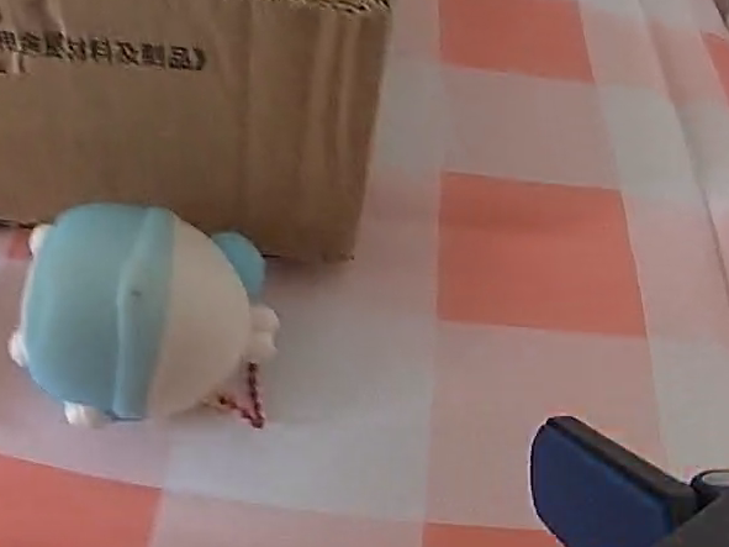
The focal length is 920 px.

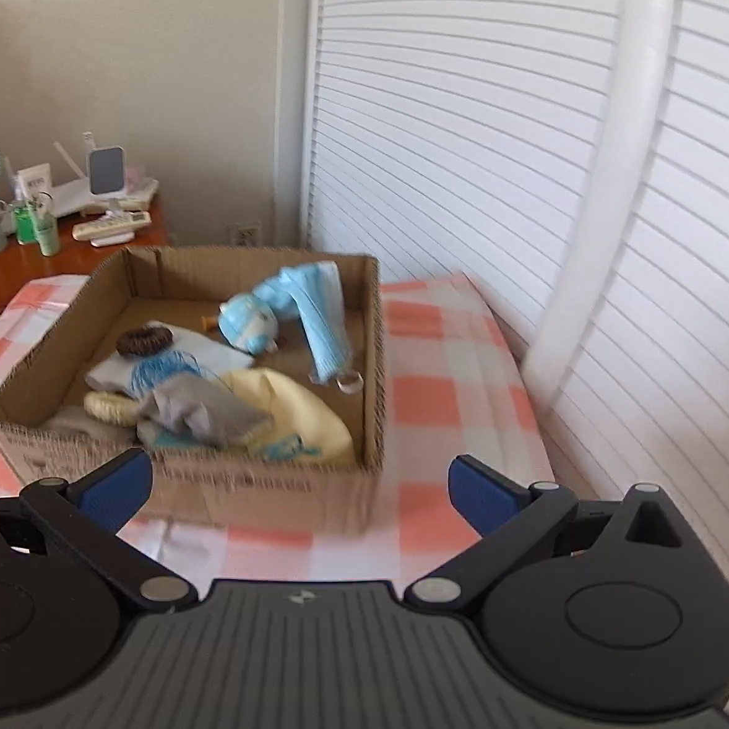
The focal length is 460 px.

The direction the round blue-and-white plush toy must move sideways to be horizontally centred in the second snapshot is right.
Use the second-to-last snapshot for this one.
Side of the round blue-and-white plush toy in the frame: left.
